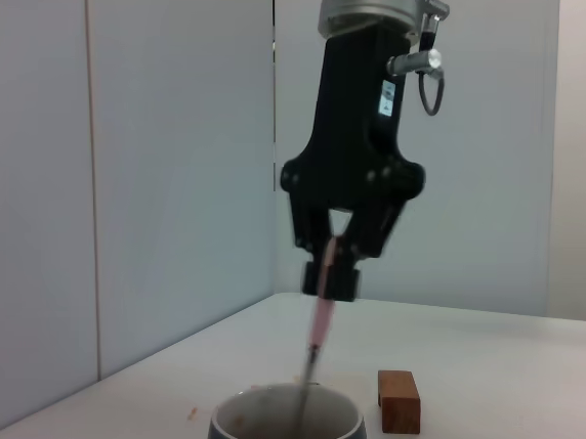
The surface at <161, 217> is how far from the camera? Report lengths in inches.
27.5 in

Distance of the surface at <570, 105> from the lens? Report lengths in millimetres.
1961 mm

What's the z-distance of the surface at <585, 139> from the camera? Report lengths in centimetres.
196.0 cm

